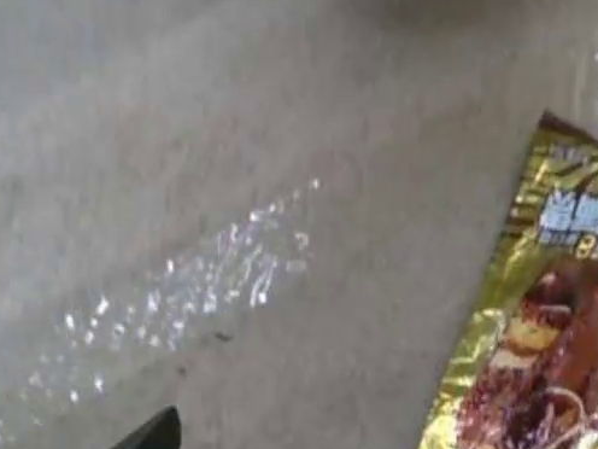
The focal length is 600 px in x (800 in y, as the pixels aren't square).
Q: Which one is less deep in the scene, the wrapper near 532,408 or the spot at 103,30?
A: the wrapper near 532,408
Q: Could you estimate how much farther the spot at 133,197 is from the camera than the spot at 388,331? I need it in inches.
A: 2.8 in
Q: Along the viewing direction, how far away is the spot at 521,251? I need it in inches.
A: 10.2 in
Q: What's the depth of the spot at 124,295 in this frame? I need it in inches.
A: 12.7 in
